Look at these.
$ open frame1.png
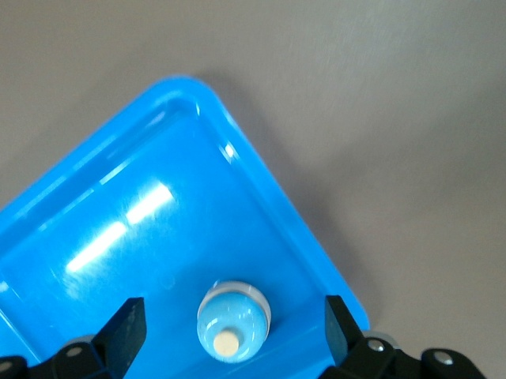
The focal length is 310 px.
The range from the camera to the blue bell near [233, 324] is 9.5 in.
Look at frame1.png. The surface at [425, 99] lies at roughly 9.1 in from the camera.
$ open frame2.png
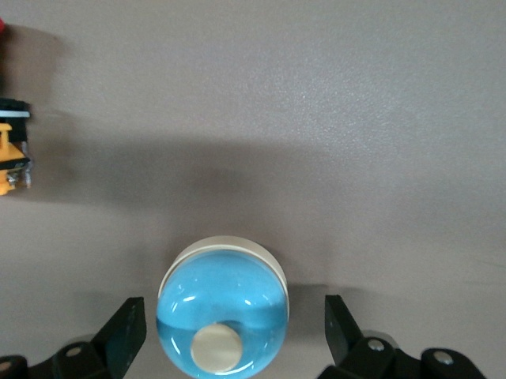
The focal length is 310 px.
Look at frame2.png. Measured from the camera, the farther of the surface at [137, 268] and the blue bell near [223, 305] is the surface at [137, 268].
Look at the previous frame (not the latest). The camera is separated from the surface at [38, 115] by 10.6 in.
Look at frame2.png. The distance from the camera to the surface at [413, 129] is 5.6 in.
